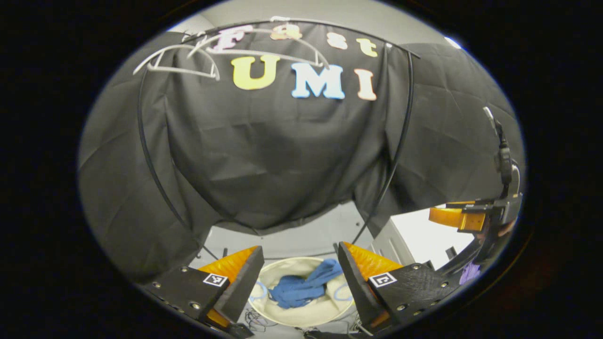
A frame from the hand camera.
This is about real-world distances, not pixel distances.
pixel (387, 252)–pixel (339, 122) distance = 0.959 m
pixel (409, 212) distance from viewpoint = 0.959 m
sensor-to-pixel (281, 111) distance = 0.877 m
